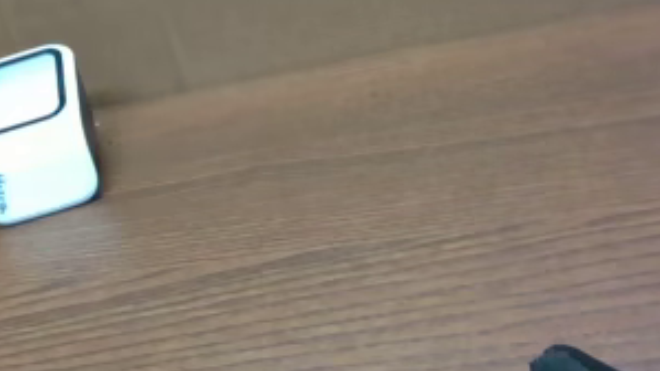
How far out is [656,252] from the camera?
0.375 metres

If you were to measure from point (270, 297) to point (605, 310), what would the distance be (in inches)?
6.15

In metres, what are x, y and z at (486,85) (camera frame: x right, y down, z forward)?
(0.110, -0.074, 0.547)

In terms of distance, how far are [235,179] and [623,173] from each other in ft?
0.765

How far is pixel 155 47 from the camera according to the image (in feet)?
2.045

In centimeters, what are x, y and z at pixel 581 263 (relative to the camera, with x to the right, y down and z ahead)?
(11.6, 3.6, 37.5)

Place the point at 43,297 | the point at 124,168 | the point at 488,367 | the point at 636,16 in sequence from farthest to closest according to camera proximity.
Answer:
1. the point at 636,16
2. the point at 124,168
3. the point at 43,297
4. the point at 488,367

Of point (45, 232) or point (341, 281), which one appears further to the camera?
point (45, 232)

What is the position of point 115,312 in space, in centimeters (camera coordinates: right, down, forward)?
(-12.2, 7.2, 39.9)

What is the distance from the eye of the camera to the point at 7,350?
0.385m

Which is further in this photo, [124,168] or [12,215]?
[124,168]

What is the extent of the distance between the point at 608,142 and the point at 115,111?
40.0cm

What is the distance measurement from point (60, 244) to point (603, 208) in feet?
1.073

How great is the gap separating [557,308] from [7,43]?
0.512 metres

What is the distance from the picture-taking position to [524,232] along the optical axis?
0.402 m

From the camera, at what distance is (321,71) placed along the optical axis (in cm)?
62.3

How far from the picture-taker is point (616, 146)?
17.77 inches

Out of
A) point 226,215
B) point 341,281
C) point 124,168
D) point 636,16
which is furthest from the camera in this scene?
point 636,16

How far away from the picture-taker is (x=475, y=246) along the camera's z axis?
39.9 centimetres

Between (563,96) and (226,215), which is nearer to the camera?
(226,215)

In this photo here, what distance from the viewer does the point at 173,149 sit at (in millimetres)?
553

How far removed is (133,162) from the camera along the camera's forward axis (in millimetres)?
548
